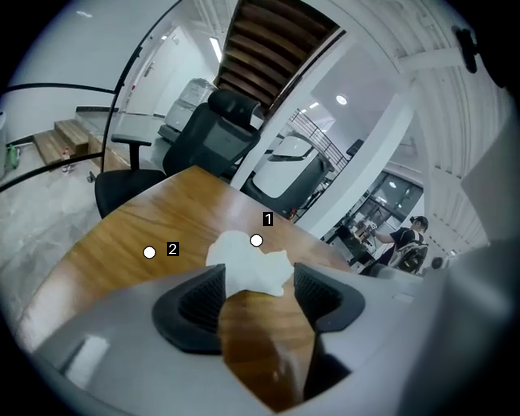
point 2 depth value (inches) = 5
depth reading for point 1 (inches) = 12
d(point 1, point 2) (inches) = 9
